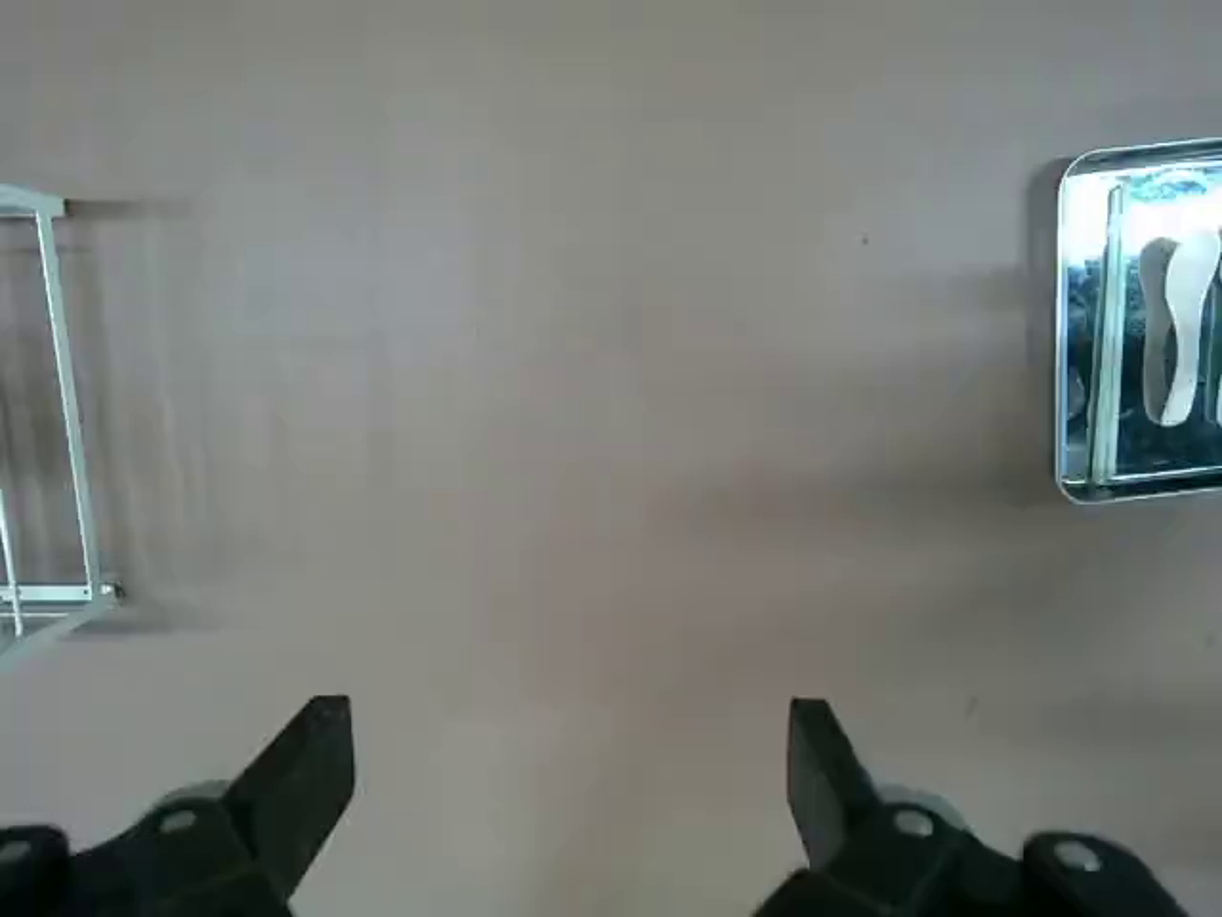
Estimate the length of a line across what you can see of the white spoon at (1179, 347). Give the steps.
Physical span ≈ 13.7 cm
Endpoints: (1179, 243), (1179, 423)
Span in the image = 423 − 243 = 180 px
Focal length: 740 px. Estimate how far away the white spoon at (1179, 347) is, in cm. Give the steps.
Depth = focal length × physical span / span in the image = 740 × 13.7 / 180 = 56.3 cm
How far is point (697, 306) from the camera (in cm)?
56.4
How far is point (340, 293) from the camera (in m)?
0.557
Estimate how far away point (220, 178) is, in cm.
54.0
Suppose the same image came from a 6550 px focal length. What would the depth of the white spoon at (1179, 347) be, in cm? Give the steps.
Depth = focal length × physical span / span in the image = 6550 × 13.7 / 180 = 498.5 cm
